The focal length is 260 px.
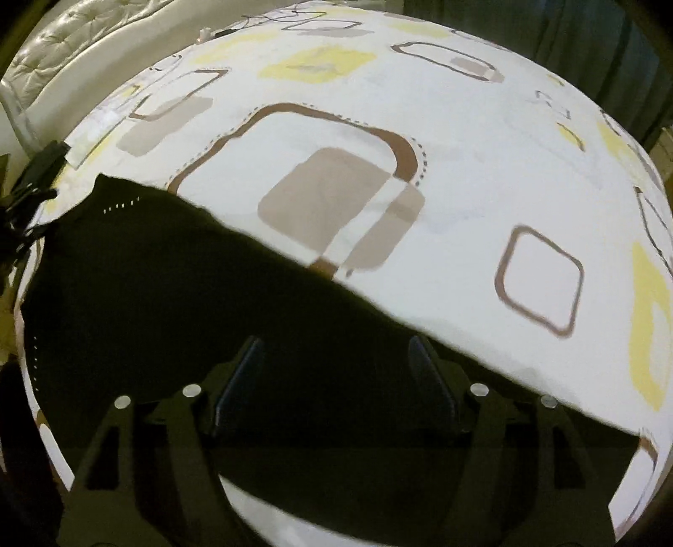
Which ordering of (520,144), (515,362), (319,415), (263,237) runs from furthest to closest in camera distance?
(520,144), (263,237), (515,362), (319,415)

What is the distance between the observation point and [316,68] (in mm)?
377

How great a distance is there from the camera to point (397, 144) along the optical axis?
27.1 cm

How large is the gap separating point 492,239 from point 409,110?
222mm

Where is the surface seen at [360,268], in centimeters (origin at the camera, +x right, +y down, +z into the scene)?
(1.8, -0.3, 20.9)

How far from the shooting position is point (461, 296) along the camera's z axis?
0.194m

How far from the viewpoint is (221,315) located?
0.589 feet

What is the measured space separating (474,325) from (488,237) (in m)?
0.090

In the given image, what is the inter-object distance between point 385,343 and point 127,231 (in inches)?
11.63

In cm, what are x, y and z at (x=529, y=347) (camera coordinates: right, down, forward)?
(16.6, 6.5, 17.0)

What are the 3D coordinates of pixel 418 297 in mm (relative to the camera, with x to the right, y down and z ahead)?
(64, 20, 196)

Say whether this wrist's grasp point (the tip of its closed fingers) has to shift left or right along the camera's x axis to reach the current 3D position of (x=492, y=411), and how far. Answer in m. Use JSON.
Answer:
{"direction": "right", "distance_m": 0.048}

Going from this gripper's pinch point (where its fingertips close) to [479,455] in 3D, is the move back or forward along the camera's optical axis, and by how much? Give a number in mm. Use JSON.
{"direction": "back", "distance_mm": 83}

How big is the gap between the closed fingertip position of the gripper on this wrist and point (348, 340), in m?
0.045

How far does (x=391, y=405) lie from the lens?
14.3 centimetres

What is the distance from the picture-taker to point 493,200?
23.4cm

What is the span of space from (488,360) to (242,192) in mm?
279

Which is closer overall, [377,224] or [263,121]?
[377,224]

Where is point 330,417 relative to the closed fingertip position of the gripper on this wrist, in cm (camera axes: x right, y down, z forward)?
(-0.5, 5.3, 1.2)

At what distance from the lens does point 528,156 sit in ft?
0.879

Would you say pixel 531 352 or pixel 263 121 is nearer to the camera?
pixel 531 352

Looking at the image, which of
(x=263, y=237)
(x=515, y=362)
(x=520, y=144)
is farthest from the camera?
(x=520, y=144)

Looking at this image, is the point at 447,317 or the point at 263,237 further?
the point at 263,237

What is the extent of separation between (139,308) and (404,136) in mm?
340

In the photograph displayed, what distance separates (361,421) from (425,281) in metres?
0.119

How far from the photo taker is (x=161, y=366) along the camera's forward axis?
0.521ft

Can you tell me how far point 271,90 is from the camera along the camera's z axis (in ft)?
1.137
